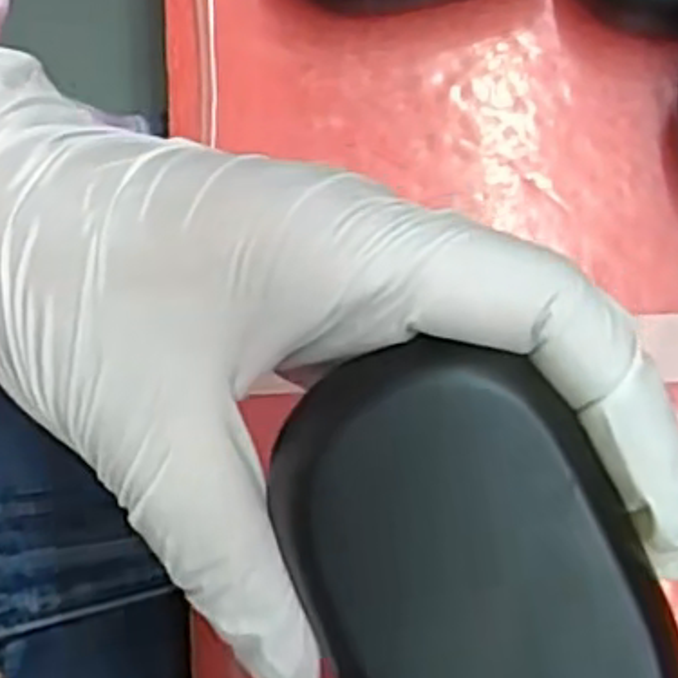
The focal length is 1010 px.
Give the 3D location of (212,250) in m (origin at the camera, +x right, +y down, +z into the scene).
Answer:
(-0.021, -0.015, 0.171)

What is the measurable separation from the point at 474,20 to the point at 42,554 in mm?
208

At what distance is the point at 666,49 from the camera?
11.87 inches

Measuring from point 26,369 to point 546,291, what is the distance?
0.294 feet

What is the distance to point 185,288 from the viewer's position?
6.74 inches

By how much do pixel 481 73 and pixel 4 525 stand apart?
0.198m

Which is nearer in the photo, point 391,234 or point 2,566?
point 391,234

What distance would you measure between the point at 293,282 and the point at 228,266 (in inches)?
0.45

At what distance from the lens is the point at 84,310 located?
0.174 m

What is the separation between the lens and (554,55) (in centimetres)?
30.0

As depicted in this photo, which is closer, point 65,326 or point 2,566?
point 65,326

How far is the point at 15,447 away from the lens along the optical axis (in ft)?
1.091

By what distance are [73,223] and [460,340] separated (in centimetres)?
7.0

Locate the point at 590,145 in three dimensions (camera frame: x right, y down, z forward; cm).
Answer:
(7.5, -5.8, 29.4)

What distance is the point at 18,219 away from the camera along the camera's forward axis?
18.2cm

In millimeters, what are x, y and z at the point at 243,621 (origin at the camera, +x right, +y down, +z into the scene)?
(-15, 46, 174)

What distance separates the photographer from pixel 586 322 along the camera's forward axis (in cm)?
16.5

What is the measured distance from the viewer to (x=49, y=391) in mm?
178

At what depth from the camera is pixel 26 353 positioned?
0.179 metres

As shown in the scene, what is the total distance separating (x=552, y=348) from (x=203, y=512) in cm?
6.4

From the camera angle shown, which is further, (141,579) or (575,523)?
(141,579)
